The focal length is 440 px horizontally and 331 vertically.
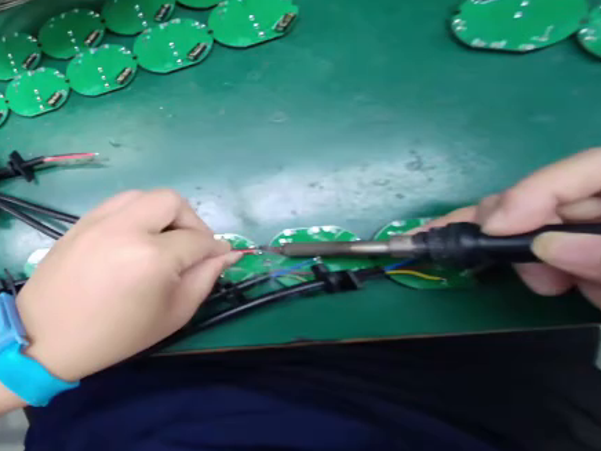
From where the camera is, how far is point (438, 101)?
28.3cm

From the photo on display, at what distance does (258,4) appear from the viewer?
27.5 centimetres

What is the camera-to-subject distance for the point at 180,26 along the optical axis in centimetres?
26.7

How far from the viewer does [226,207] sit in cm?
26.2

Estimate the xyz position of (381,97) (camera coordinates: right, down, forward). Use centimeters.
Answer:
(3.6, -8.6, 28.0)

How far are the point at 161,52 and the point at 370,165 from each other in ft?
0.461

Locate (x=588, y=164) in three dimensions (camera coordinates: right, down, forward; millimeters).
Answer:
(80, -27, 217)

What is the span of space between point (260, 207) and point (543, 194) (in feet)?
0.328

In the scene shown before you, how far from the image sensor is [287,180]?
268 mm

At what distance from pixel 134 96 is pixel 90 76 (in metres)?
0.034

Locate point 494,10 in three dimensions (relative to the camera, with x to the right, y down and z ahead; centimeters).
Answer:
(8.0, -13.6, 28.8)

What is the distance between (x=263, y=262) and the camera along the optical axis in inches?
10.13

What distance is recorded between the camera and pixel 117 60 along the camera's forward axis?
25.8 centimetres

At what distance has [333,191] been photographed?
271 mm

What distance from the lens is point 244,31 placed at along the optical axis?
271 mm
